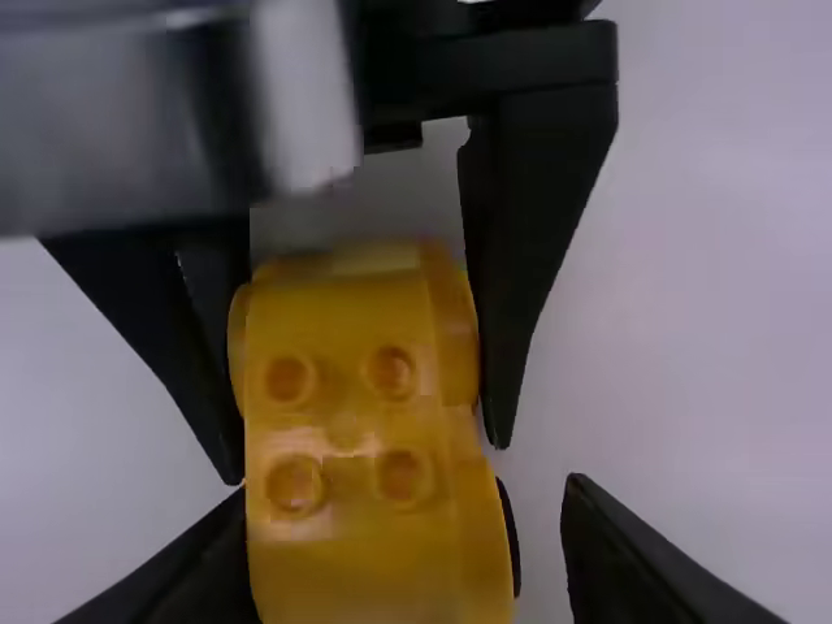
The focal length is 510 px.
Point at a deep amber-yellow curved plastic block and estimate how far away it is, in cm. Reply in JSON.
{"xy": [373, 512], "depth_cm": 8.0}
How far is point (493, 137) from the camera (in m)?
0.084
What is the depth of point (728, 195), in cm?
16.2
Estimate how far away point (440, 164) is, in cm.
16.2
